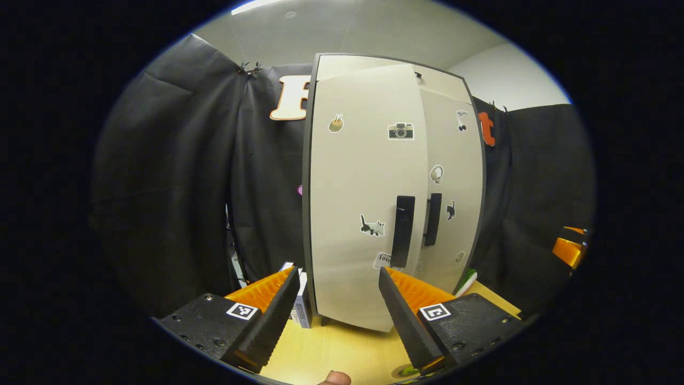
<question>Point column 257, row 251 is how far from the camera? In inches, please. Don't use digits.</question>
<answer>twenty-nine inches</answer>
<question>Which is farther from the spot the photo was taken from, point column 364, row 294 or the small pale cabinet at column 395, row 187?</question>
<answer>point column 364, row 294</answer>
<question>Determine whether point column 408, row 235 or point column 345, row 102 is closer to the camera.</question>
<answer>point column 408, row 235</answer>
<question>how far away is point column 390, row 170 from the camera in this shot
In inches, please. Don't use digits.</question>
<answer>twelve inches</answer>
